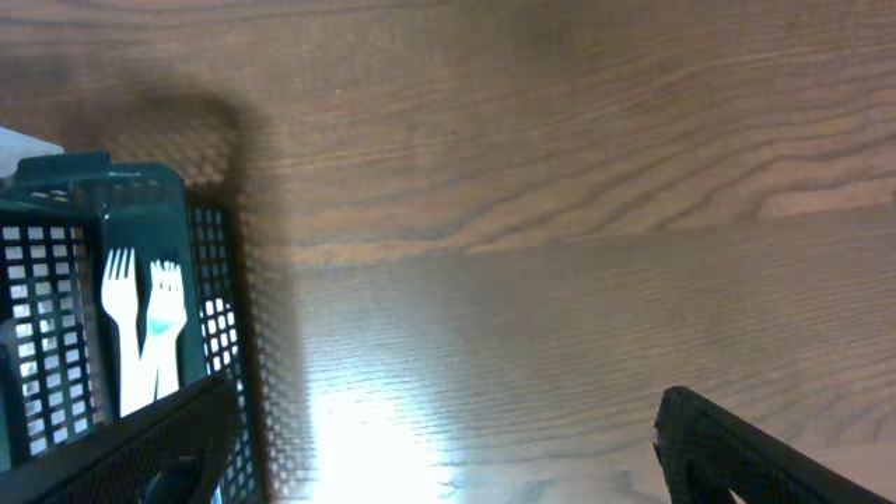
**How far does the hand need to go straight ahead to be even with the fork seen at column 119, row 277?**
0.227m

**I'd like the distance from the camera to the black basket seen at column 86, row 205.**
0.317m

**Looking at this frame, should the TCP go left to align with the fork seen at column 119, row 277? Yes or no?**
yes

**Does the end effector have to travel left to line up with the black basket? Yes or no?**
yes

